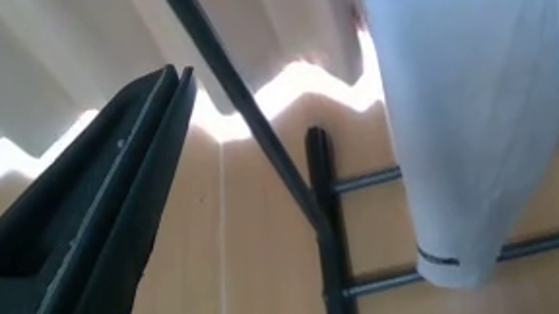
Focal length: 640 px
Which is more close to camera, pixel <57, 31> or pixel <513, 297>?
Pixel <513, 297>.
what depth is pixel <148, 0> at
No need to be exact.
Approx. 966 mm.
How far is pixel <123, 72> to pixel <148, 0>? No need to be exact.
Approx. 154 mm.
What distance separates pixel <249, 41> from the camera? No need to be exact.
Approx. 1034 mm.
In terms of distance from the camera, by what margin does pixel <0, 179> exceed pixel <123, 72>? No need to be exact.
Approx. 168 mm.
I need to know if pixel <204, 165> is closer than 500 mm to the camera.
Nope.
